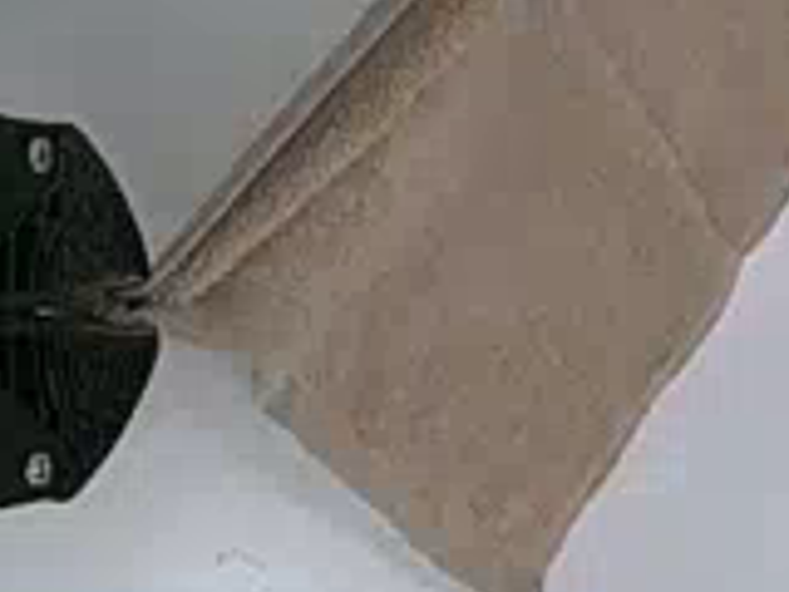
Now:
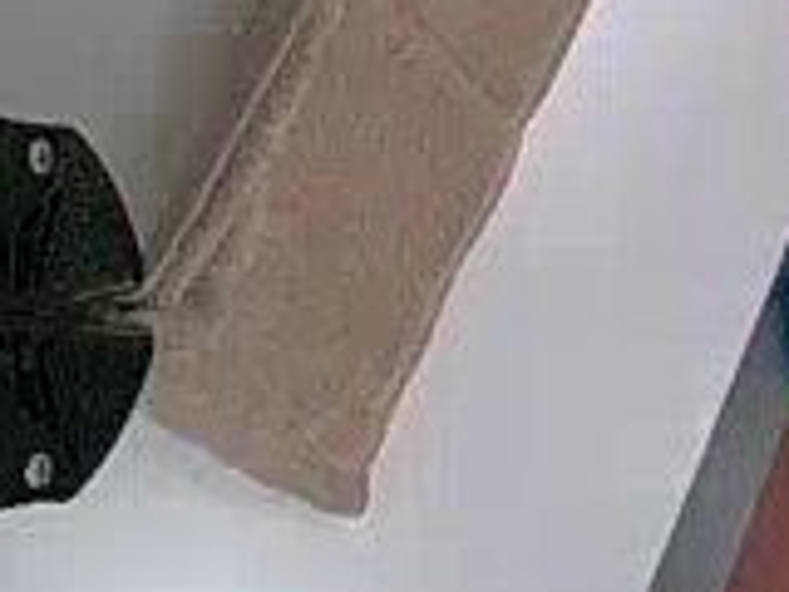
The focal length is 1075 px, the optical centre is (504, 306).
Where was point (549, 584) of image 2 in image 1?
out of view
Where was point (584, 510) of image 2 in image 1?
out of view
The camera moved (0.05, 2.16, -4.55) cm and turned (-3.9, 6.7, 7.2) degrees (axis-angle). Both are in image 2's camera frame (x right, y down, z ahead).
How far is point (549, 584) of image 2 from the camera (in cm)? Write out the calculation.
Same point in image 1: out of view, so can't triangulate
Depth ≈ 55.3 cm
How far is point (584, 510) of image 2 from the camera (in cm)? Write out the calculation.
Same point in image 1: out of view, so can't triangulate
Depth ≈ 56.8 cm
